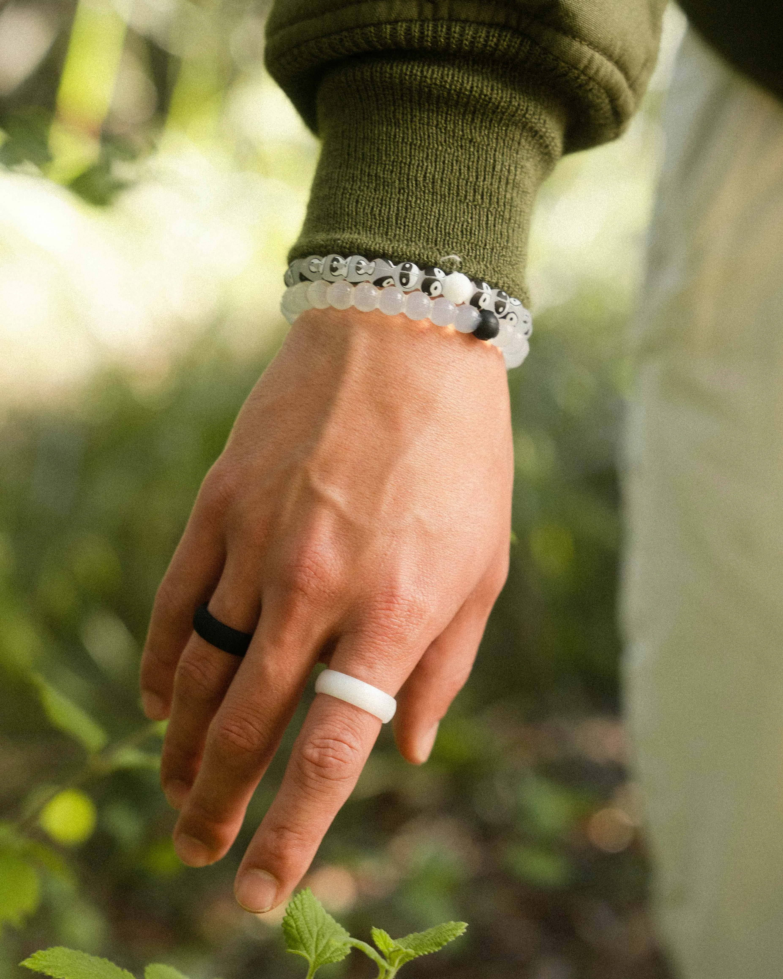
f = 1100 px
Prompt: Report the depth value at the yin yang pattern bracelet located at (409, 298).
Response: 31.1 centimeters

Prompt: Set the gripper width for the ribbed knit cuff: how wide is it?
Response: 7.0 centimeters

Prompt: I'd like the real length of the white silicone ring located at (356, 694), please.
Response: 2.2 centimeters

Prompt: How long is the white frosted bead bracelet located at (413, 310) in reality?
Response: 7.0 centimeters

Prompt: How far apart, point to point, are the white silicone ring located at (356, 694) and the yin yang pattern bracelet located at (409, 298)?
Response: 11.1 centimeters

